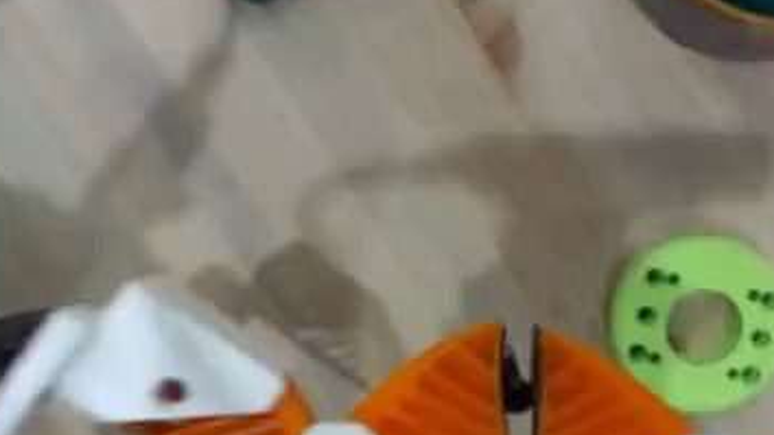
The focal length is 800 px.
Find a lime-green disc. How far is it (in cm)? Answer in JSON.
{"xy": [716, 265], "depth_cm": 38.5}
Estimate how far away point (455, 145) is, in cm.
39.0
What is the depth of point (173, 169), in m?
0.391
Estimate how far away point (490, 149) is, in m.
0.391
